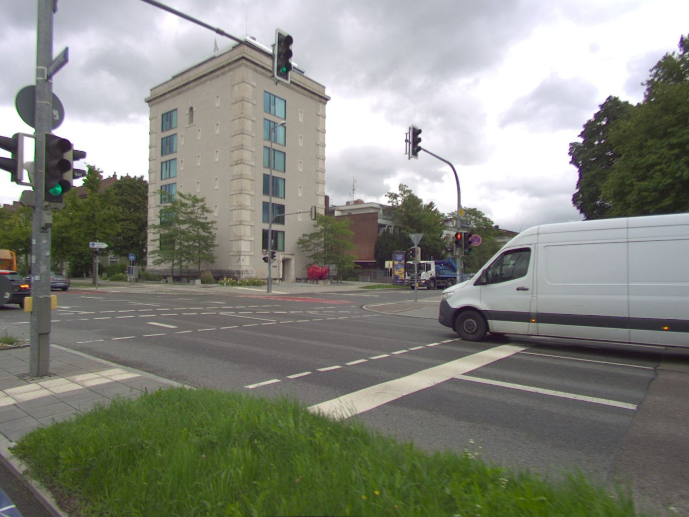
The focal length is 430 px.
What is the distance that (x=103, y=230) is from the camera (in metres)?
38.2

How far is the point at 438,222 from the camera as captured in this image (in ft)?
199

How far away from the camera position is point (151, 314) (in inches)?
614

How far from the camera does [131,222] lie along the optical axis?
183 feet

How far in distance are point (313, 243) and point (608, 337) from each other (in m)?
38.9

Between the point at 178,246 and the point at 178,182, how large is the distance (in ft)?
31.8

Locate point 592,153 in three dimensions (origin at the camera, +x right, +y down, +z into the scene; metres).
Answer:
(17.12, -7.09, 31.20)

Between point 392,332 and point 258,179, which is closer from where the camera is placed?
point 392,332

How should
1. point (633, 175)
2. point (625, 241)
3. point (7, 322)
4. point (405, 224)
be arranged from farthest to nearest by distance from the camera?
1. point (405, 224)
2. point (633, 175)
3. point (7, 322)
4. point (625, 241)

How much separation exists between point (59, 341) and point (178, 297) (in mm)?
21042

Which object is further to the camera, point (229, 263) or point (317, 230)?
point (317, 230)

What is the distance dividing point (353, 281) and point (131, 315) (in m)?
44.9

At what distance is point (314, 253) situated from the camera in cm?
5047

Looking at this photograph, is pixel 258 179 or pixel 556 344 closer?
pixel 556 344

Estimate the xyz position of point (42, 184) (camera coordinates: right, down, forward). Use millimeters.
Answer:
(-3962, -947, 5351)

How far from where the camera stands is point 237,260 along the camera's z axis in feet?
136

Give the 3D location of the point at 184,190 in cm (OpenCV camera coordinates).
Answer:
(-1811, -747, 4726)

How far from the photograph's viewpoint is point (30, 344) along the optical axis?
25.8ft

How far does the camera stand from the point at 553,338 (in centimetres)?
889

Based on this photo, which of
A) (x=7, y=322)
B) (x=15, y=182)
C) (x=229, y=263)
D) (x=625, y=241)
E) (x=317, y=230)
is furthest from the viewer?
(x=317, y=230)

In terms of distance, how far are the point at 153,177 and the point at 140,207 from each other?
830cm

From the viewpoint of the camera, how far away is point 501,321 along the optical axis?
31.4 feet

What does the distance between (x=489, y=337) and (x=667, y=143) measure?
55.5ft
